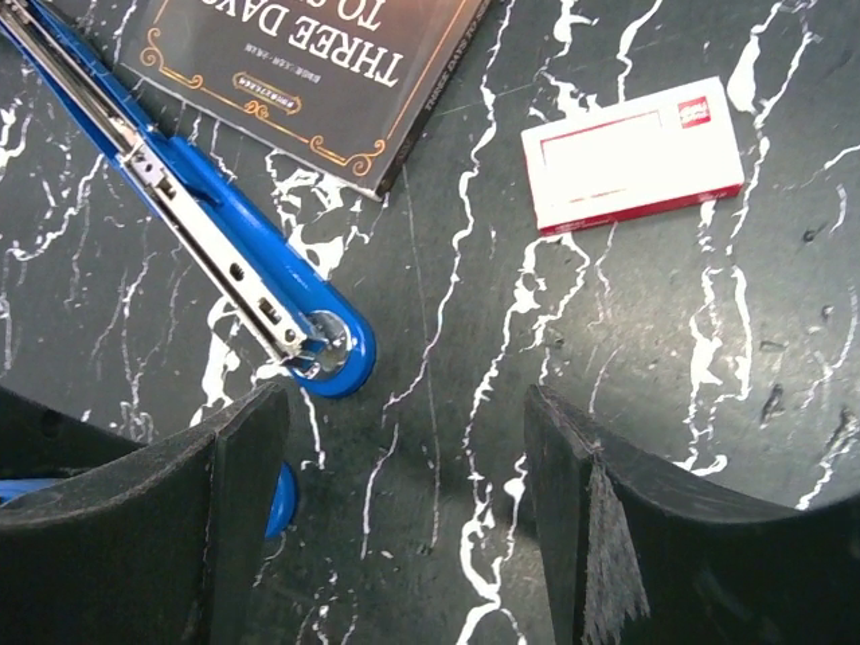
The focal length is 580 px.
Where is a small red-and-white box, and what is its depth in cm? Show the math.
Position in the image: (632, 155)
Endpoints: (529, 179), (734, 134)
Size in the image = sqrt((734 - 529)^2 + (179 - 134)^2) = 210 px
True size ≈ 6.9 cm
Depth = focal length * true size / size in the image = 580 * 6.9 / 210 = 19.1 cm
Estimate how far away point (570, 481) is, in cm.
9.8
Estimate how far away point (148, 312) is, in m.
0.278
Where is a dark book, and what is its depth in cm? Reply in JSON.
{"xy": [305, 54], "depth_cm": 25.3}
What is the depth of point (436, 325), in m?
0.230
